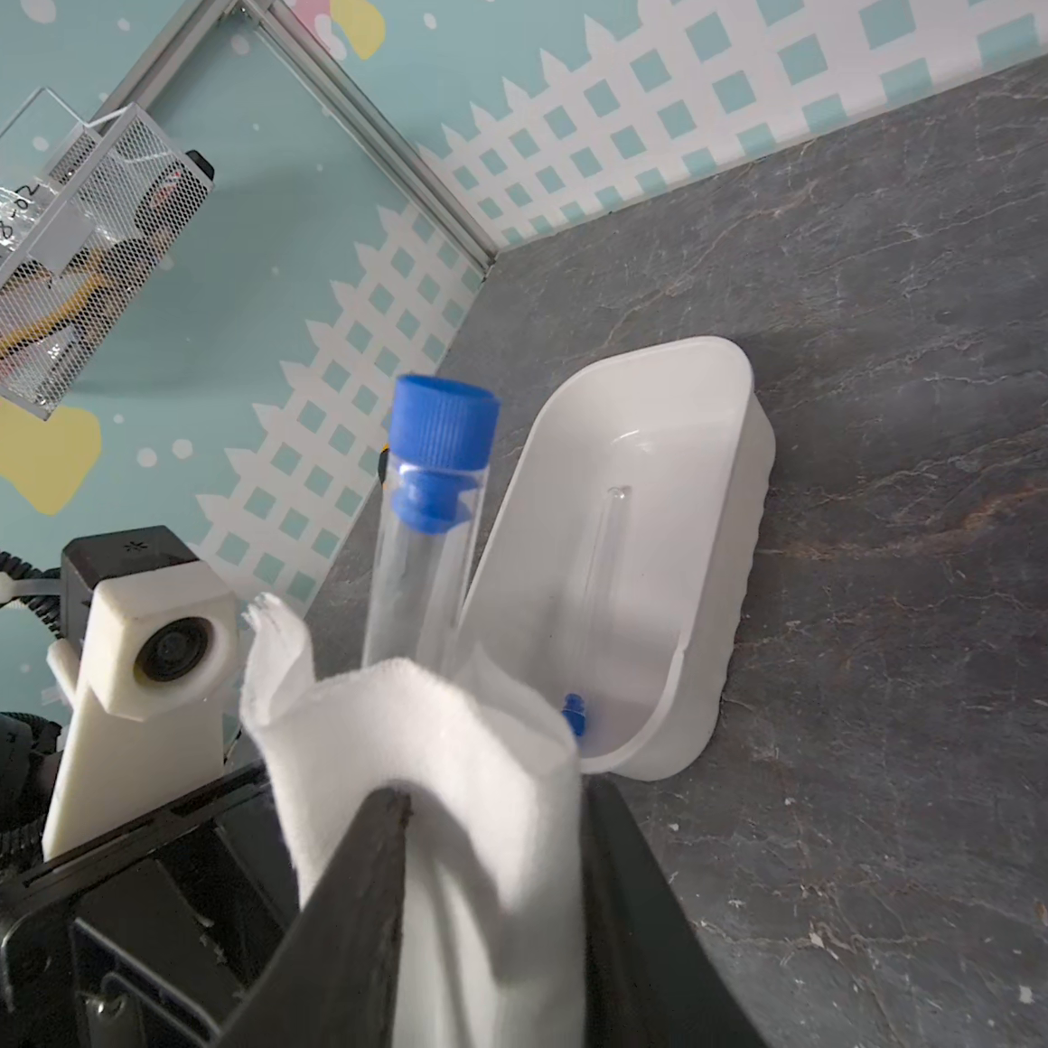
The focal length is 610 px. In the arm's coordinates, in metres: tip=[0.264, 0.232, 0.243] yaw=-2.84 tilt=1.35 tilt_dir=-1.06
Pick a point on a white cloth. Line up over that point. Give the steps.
White cloth: pixel (472, 743)
Spot straight below the gripper: (932, 1028)
Error right in the picture ~ 0.014 m, after correcting for the viewing angle (in raw pixels, the point is left of the landing spot)
Error up in the picture ~ 0.003 m
Picture right, in the arm's axes = (cos(yaw), sin(yaw)) = (cos(-2.84), sin(-2.84)) = (-0.955, -0.297)
Picture up, in the arm's axes = (-sin(yaw), cos(yaw)) = (0.297, -0.955)
Move = error right * picture right + error up * picture up = 0.014 * (-0.955, -0.297) + 0.003 * (0.297, -0.955) = (-0.012, -0.007) m
Target = tip + move = (0.264, 0.232) + (-0.012, -0.007) = (0.252, 0.225) m
Length of the move = sqrt((-0.012)**2 + (-0.007)**2) = 0.014 m
Lined up to begin with (within 0.02 m)? 0.014 < 0.02, so yes
